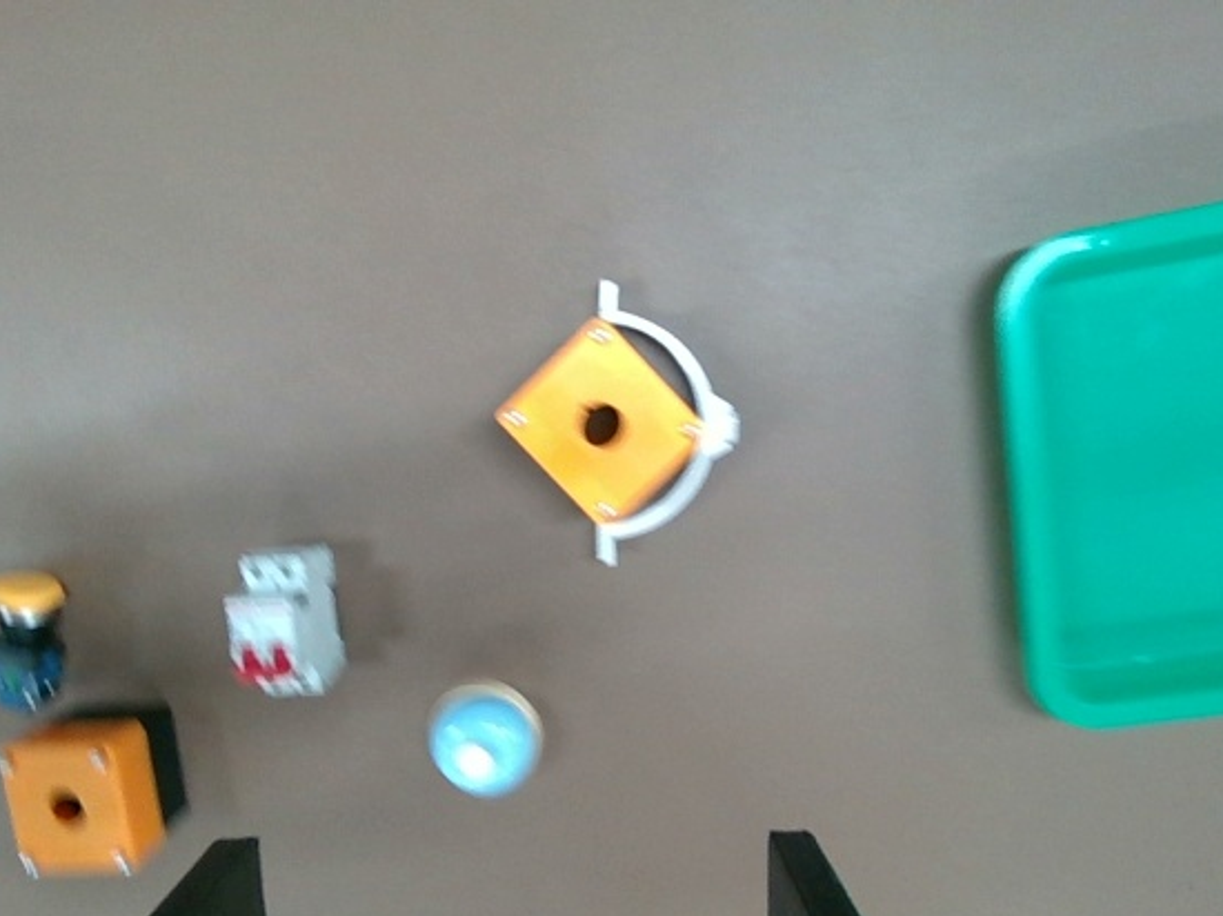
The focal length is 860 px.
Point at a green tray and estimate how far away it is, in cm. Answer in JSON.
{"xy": [1137, 327], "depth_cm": 44.7}
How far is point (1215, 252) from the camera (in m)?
0.433
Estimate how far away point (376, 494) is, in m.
0.509
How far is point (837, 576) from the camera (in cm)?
49.3
